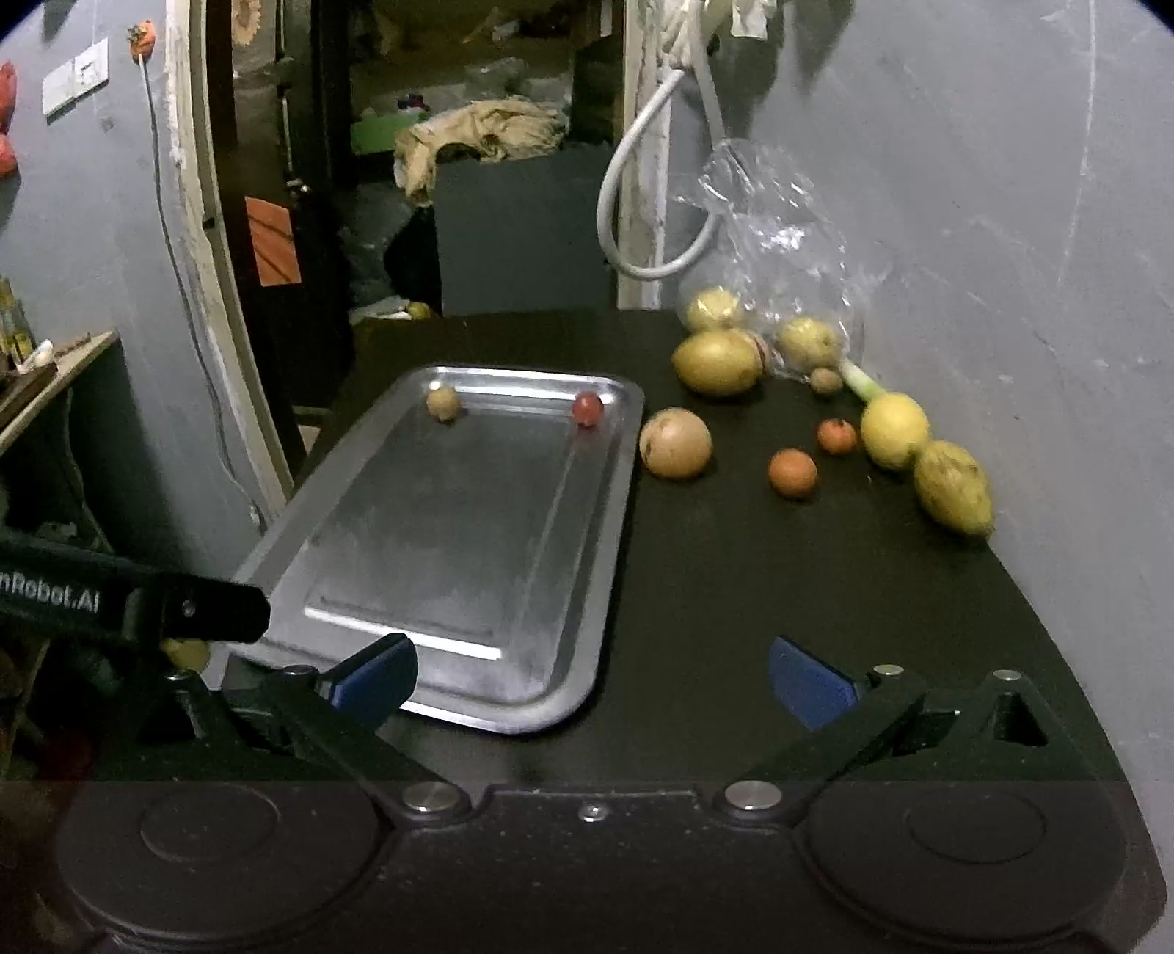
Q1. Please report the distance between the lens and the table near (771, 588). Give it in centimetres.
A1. 29.2 cm.

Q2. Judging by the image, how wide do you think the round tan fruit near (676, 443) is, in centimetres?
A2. 4.8 cm.

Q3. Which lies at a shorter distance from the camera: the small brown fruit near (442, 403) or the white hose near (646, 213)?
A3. The small brown fruit.

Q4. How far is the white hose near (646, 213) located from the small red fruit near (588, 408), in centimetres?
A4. 53.6 cm.

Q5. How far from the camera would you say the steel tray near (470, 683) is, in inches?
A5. 9.6 in.

